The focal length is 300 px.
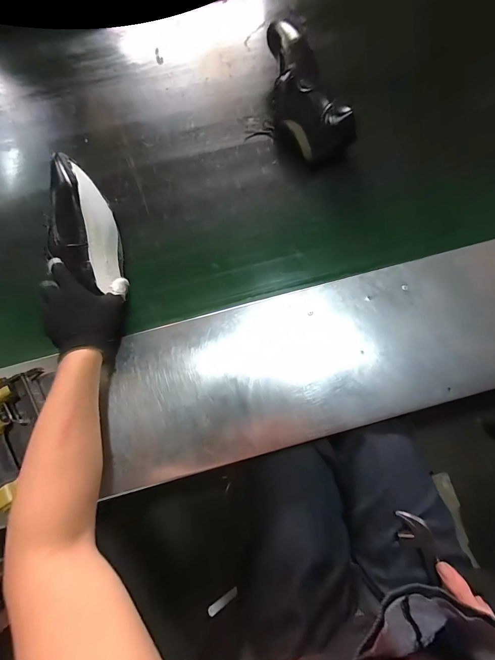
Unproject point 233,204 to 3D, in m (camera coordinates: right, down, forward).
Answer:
(-0.026, -0.232, 0.554)

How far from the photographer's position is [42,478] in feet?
0.986

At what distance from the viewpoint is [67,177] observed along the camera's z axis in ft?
1.555

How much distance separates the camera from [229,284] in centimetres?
51.6

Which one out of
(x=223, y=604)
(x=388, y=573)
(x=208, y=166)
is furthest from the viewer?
(x=208, y=166)

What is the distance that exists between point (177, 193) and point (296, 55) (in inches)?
12.72

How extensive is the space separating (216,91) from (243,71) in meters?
0.078

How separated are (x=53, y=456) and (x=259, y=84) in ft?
2.484

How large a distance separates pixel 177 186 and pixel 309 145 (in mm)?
253

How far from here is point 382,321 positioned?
0.457 meters

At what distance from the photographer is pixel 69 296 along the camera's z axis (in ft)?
1.363

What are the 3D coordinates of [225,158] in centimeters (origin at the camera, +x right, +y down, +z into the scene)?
(-4.4, -33.3, 58.0)

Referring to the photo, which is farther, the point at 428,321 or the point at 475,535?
the point at 475,535

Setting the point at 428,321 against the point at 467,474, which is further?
the point at 467,474

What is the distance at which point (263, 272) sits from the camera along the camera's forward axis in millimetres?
521

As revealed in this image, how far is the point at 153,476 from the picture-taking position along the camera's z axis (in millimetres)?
409

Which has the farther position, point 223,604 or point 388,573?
point 223,604

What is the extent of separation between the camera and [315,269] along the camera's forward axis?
0.511 meters

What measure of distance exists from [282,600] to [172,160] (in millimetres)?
745

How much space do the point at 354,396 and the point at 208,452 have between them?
22.4cm

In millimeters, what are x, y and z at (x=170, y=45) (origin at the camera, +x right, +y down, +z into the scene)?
(-175, -650, 682)

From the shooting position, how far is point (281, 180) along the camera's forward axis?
0.558 m

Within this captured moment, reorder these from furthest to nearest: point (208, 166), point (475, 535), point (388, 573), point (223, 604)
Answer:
point (475, 535) → point (208, 166) → point (223, 604) → point (388, 573)
